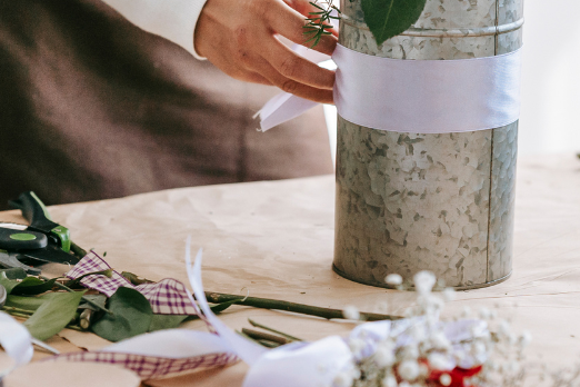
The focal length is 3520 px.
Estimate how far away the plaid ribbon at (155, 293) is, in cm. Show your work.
Endpoints: (71, 268), (198, 310)
True size ≈ 8.3 cm
Apparent size = √((198 − 71)² + (310 − 268)²) = 134 px
Depth = focal length × true size / apparent size = 3520 × 8.3 / 134 = 218.0 cm
